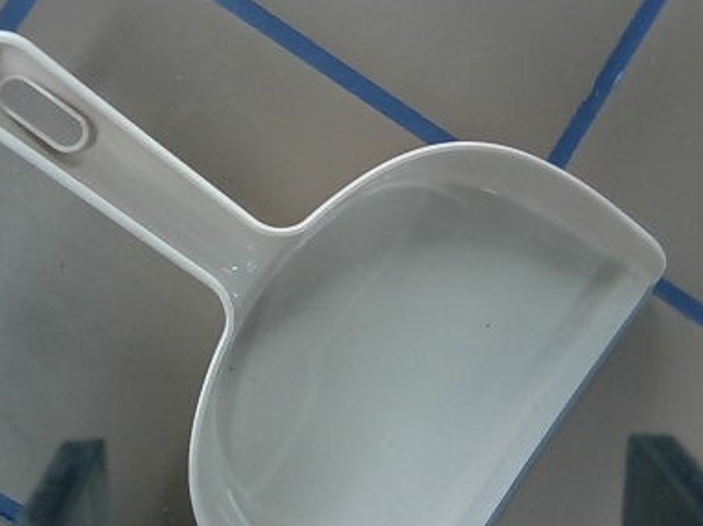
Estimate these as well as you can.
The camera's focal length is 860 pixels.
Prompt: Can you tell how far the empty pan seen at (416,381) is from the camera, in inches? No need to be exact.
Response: 16 in

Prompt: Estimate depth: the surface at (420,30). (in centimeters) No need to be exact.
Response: 39 cm

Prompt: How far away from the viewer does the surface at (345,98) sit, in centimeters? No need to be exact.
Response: 38 cm

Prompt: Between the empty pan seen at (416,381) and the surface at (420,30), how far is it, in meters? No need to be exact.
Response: 0.16 m

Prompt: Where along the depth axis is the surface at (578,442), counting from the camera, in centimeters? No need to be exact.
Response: 42 cm

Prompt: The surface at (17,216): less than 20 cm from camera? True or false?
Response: false

